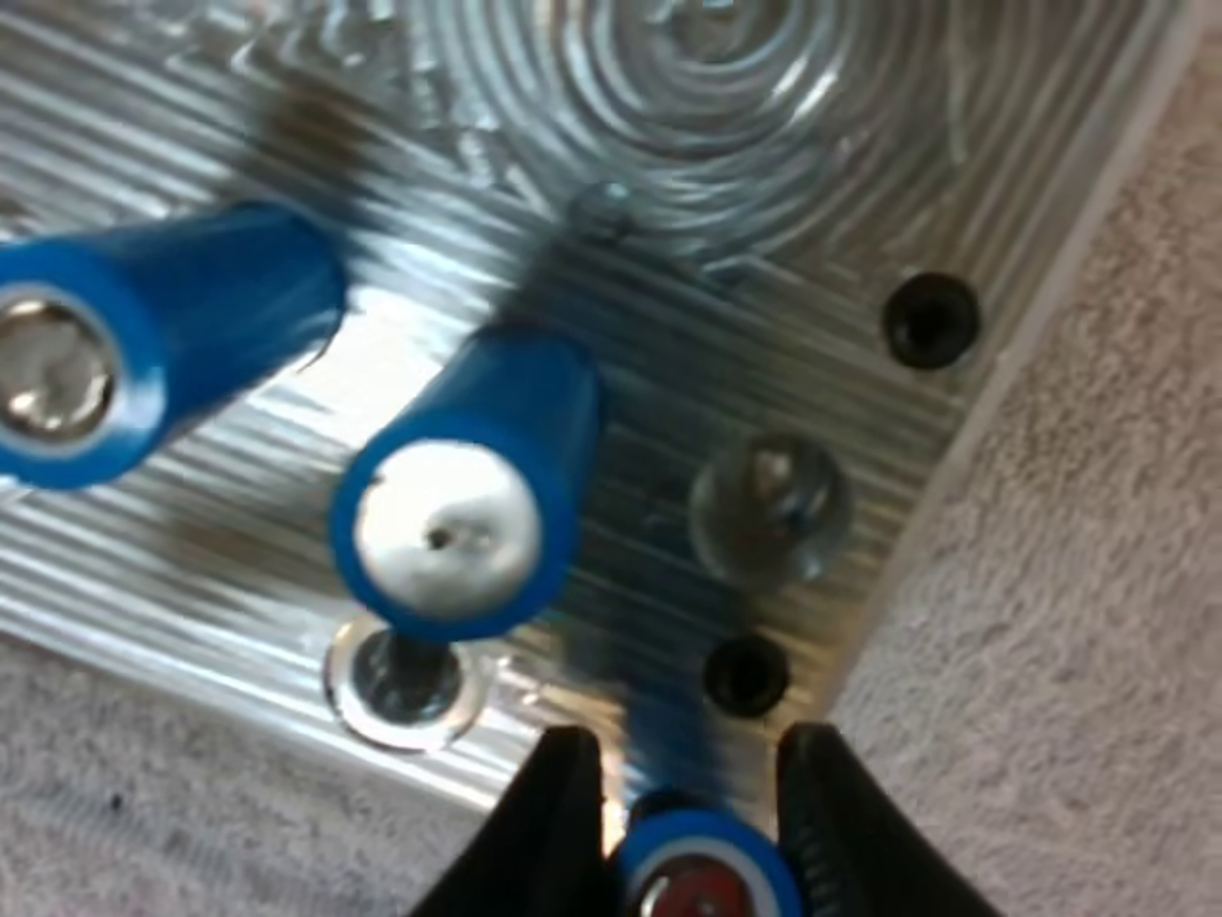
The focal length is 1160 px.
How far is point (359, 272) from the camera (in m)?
0.127
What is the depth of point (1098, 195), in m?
0.126
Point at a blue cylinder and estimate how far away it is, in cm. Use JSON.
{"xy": [180, 310], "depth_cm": 8.7}
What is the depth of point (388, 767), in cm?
14.3
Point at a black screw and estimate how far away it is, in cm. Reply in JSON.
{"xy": [930, 316], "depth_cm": 12.7}
